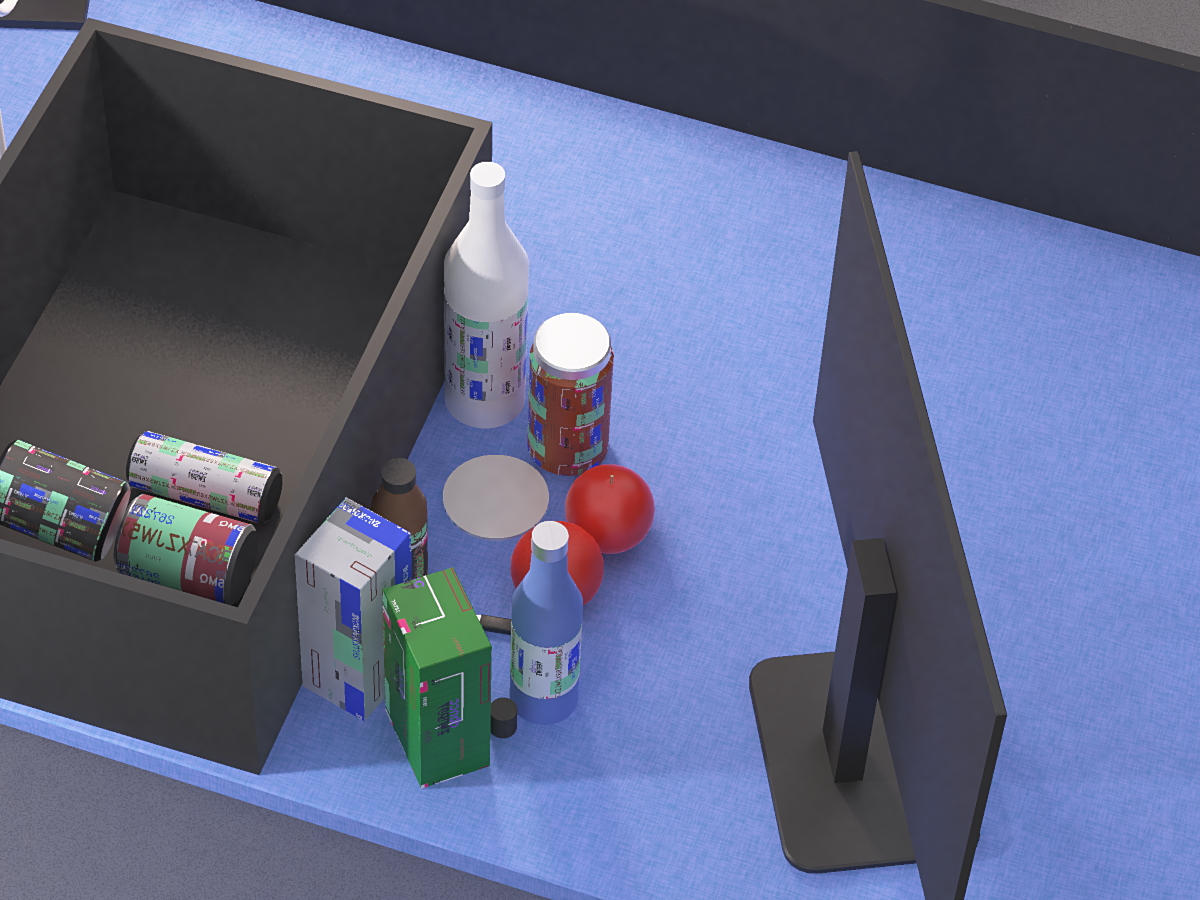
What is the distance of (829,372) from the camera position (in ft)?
9.17

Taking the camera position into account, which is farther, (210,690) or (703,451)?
(703,451)

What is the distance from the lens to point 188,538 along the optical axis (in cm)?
285.4

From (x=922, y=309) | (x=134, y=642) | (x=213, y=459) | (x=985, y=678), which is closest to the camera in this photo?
(x=985, y=678)

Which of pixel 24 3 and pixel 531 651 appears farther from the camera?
pixel 24 3

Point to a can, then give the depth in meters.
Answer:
[186, 549], 2.852 meters

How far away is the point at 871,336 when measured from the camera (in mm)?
2605

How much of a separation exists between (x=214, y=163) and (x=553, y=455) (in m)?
0.46

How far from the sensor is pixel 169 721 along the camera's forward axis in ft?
9.09

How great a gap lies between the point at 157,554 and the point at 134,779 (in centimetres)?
80.9

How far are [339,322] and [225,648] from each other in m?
0.54

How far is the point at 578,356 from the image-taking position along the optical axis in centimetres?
290.1

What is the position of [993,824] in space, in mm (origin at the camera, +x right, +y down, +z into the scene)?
(336, 319, 2787)

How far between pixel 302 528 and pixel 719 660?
41.1 centimetres

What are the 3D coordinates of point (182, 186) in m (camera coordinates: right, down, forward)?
(-0.405, -0.256, 3.173)

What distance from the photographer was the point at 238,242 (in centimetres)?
317.4

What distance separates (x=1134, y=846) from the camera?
109.36 inches

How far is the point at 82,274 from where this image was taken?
3.14m

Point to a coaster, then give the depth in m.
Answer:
(495, 497), 2.985 m
